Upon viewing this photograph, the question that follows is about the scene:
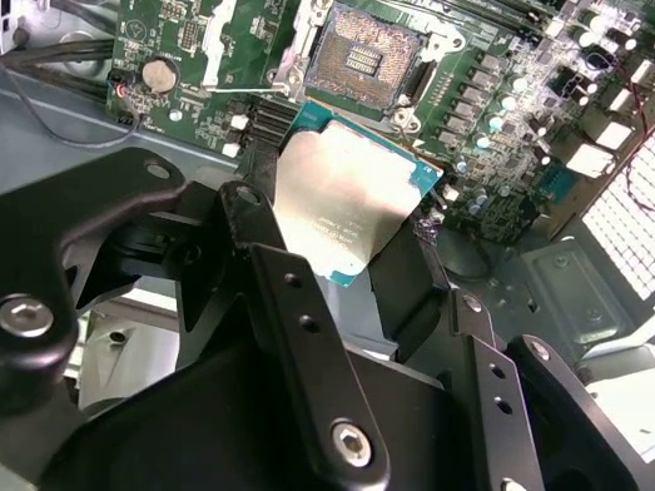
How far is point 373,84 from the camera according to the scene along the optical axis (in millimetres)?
300

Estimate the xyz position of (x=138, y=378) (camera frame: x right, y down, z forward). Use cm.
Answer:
(-14.9, 10.5, 38.5)

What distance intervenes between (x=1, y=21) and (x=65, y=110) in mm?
58

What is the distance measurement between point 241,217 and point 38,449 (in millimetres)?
57

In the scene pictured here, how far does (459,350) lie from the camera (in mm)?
101

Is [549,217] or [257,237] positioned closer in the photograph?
[257,237]

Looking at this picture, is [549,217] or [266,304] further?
[549,217]

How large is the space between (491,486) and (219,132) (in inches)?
11.40

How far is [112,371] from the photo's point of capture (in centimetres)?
40.1

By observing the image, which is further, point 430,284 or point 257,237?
point 430,284

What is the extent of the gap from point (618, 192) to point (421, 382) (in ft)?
0.88

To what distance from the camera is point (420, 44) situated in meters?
0.29

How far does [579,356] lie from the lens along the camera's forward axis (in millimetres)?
259

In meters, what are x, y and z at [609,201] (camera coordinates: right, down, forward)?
(0.169, -0.027, 0.305)

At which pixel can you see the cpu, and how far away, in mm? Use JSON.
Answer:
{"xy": [346, 189], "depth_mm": 144}

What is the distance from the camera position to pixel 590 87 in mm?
296

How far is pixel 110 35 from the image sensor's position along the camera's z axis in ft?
0.97

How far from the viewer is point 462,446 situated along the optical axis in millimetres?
78
